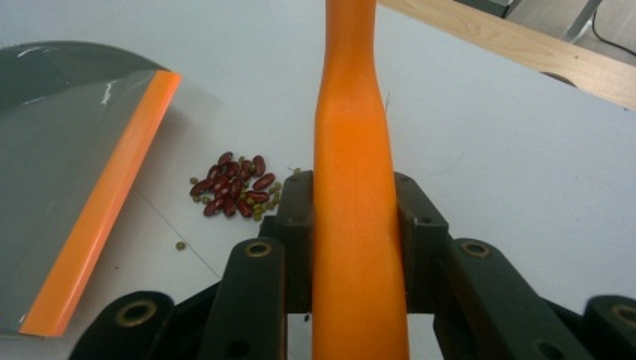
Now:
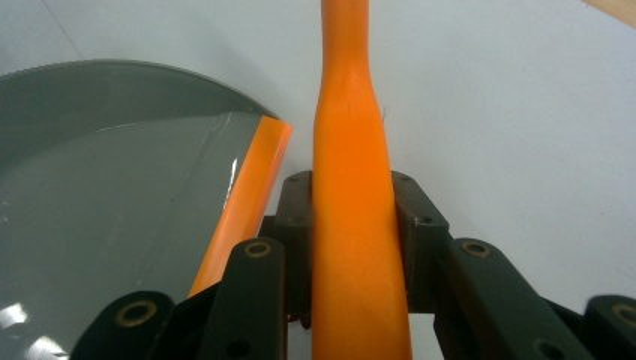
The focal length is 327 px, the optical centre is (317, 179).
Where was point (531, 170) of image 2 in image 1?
hidden
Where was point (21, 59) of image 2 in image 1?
out of view
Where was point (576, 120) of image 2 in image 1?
[394, 88]
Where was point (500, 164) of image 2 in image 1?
hidden
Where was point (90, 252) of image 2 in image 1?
[53, 208]
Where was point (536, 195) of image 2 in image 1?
hidden
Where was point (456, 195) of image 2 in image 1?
[308, 142]
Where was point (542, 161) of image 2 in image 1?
hidden
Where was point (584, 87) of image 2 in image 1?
[401, 68]
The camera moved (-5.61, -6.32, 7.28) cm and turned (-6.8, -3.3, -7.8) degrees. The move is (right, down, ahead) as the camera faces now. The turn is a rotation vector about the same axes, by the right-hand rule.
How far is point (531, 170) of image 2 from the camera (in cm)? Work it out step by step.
Match in image 1: hidden, so can't triangulate
Depth ≈ 16.8 cm
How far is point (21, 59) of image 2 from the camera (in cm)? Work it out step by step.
Match in image 1: out of view, so can't triangulate
Depth ≈ 20.1 cm
